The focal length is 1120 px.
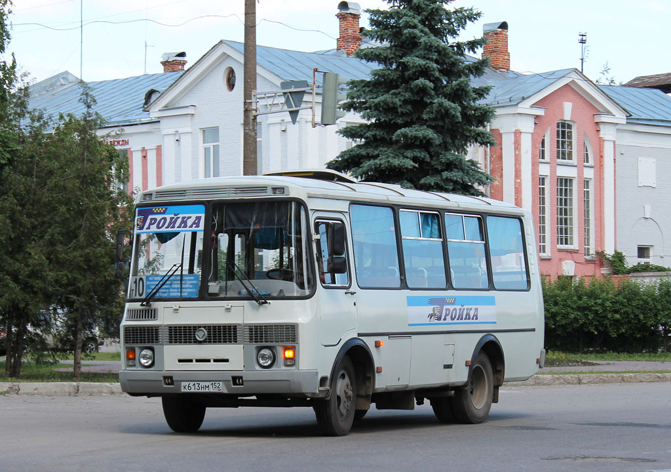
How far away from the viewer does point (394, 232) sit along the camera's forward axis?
13.5 metres

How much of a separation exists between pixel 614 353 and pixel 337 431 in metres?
23.1

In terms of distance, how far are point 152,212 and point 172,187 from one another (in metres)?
0.36

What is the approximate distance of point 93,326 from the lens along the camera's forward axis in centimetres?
2228

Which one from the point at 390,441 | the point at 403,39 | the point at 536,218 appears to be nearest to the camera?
the point at 390,441

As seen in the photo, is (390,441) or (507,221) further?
(507,221)

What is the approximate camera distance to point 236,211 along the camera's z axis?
1220cm

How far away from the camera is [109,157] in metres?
22.1

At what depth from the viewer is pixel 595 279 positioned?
113 ft

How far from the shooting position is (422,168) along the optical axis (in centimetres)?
2948

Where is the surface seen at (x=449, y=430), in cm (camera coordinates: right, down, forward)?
(137, 234, 1351)

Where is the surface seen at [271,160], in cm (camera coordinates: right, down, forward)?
(-230, -273, 4047)

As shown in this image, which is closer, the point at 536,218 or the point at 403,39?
the point at 403,39

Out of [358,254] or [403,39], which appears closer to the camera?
[358,254]

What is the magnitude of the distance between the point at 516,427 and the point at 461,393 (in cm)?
92

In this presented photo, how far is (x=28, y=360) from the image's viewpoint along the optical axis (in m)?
24.0

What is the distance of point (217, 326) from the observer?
39.0 feet

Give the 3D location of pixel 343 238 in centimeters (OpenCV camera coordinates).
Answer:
(8, 3, 1232)

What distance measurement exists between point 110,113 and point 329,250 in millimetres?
38684

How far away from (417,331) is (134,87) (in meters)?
42.0

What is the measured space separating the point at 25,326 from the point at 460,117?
40.2ft

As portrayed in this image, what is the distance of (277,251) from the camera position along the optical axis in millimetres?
11953

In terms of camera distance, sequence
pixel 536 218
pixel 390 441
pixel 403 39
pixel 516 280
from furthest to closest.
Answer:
pixel 536 218, pixel 403 39, pixel 516 280, pixel 390 441
